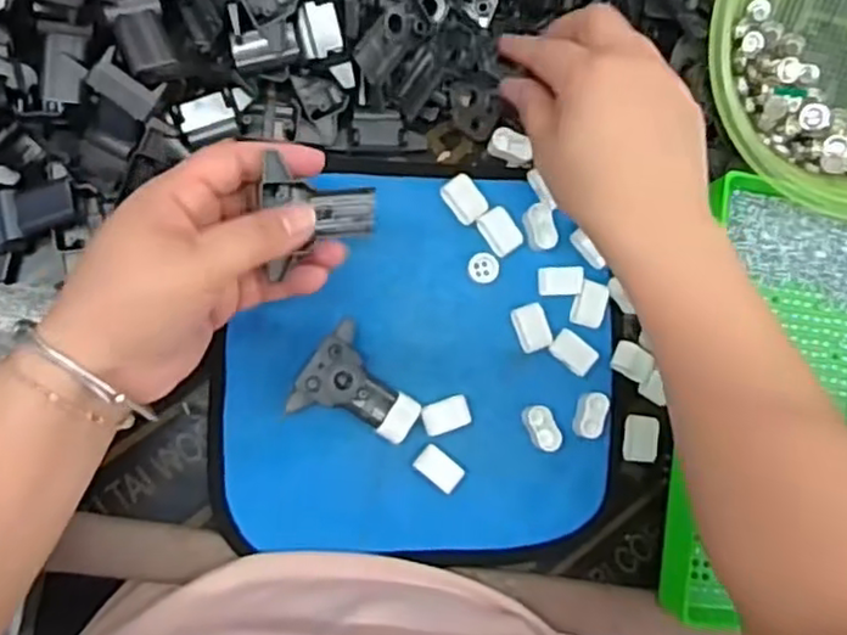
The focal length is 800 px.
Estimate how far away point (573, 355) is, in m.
0.45
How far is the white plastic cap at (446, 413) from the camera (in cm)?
43.7
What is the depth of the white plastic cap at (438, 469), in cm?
43.3
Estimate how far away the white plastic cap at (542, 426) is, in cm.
44.0
